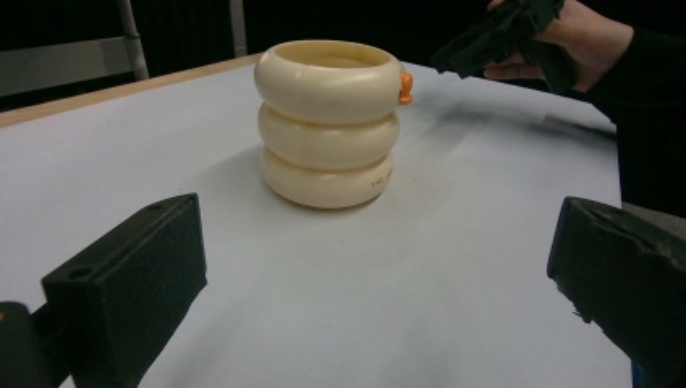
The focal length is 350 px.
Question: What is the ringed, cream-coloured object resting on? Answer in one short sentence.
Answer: It is resting on a white tabletop.

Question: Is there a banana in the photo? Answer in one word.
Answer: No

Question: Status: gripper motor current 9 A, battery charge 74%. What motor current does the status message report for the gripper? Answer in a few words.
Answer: 9 A

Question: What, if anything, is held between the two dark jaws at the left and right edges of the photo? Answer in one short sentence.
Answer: The jaws are open and holding nothing.

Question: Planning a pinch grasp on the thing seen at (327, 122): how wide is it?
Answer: 9.7 cm

